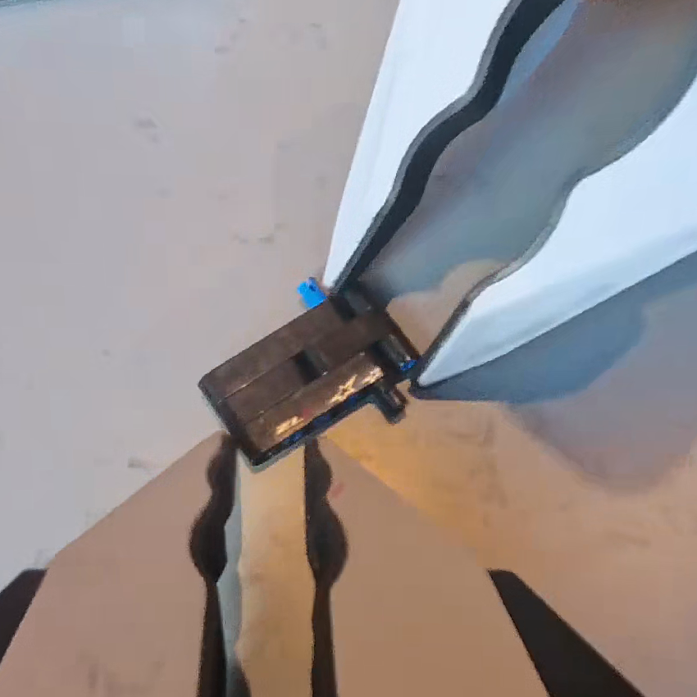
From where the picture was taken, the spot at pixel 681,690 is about 133 millimetres away.
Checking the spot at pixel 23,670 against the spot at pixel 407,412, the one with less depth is the spot at pixel 23,670.
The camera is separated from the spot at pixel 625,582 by 143 millimetres.
